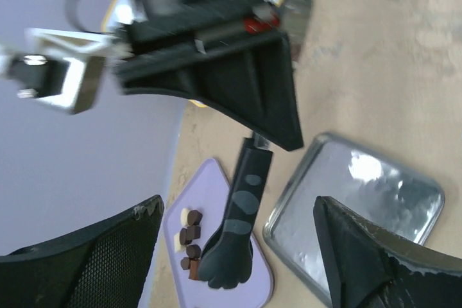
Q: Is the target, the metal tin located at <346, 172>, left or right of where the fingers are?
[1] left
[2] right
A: [2]
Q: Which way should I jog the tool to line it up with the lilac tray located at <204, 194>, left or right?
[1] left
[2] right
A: [1]
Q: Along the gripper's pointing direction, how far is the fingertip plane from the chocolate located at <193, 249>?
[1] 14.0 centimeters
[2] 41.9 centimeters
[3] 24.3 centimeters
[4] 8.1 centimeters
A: [1]
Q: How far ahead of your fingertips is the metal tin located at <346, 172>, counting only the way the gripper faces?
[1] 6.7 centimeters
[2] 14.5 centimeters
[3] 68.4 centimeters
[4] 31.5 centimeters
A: [2]
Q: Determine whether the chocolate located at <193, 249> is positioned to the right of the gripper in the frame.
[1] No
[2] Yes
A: [1]
